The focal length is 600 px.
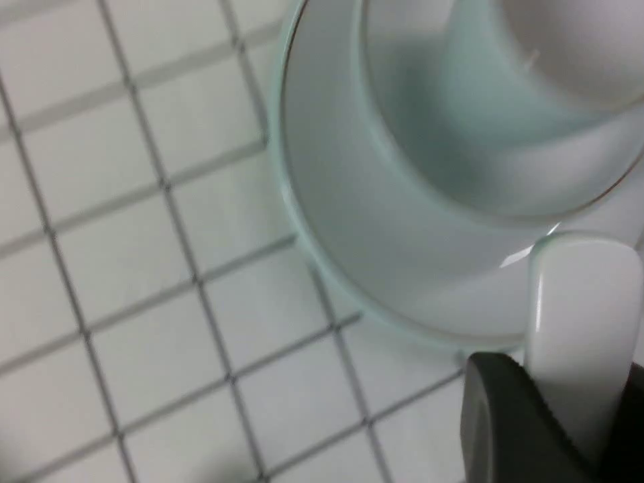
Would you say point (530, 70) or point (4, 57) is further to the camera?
point (4, 57)

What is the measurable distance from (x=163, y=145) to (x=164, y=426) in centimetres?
11.3

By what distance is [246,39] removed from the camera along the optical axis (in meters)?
0.250

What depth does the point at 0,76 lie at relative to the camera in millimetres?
232

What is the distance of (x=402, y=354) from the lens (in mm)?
262

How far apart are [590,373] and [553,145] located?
7.47 inches

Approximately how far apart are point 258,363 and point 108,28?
147 millimetres

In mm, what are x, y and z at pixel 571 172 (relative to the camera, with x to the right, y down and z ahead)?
(111, -31, 273)

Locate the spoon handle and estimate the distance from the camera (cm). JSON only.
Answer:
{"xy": [582, 316], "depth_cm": 10.0}

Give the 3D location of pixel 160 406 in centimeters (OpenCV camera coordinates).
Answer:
(-6.5, 6.6, 24.1)

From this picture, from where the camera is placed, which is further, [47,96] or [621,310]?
[47,96]

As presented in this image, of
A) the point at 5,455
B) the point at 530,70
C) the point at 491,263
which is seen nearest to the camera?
the point at 530,70

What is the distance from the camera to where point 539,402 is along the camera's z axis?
3.82 inches

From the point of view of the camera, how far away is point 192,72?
24.6cm

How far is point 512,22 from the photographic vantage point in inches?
8.07

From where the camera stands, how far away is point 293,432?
25.0 centimetres

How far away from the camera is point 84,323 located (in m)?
0.238

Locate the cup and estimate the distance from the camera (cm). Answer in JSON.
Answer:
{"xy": [592, 40], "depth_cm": 20.4}

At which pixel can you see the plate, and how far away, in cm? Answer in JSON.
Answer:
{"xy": [323, 221], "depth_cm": 25.6}

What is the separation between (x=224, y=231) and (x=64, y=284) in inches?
2.57
